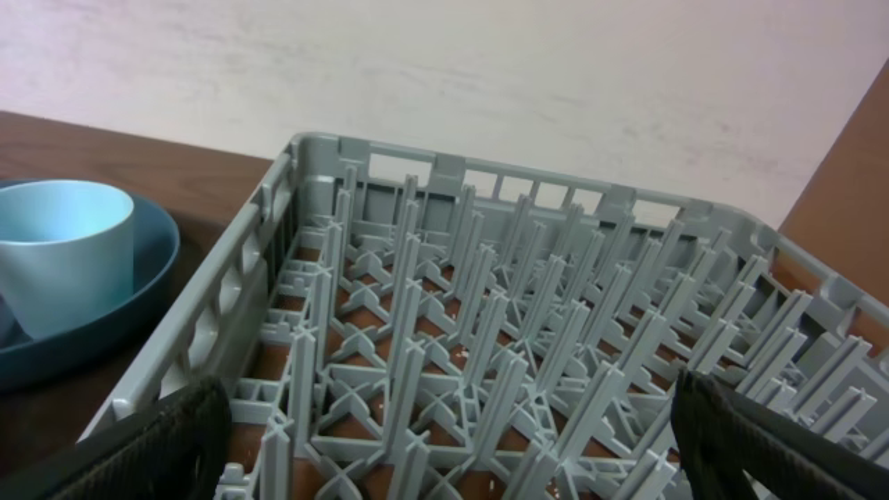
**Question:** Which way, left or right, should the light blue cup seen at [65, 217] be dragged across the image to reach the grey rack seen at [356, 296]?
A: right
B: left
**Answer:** A

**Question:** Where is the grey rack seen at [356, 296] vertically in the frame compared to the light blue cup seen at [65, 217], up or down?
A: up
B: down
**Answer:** B

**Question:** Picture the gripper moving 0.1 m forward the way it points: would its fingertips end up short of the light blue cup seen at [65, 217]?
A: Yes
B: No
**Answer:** A

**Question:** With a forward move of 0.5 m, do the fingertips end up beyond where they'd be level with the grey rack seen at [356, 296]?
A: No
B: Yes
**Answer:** B

